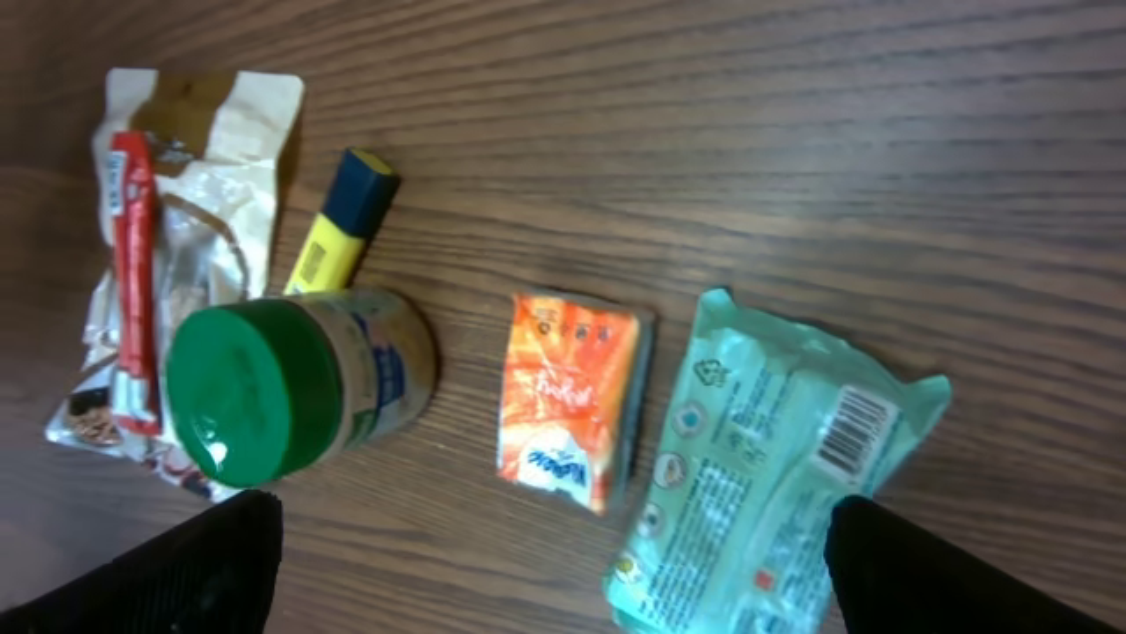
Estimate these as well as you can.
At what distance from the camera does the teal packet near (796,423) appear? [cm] Estimated at 18.2 centimeters.
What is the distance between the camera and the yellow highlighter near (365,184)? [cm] Depth: 24.6 centimeters.
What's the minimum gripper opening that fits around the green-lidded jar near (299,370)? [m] 0.060 meters
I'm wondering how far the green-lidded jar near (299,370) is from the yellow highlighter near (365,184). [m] Around 0.093 meters.
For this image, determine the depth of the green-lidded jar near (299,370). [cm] Maybe 19.2 centimeters.
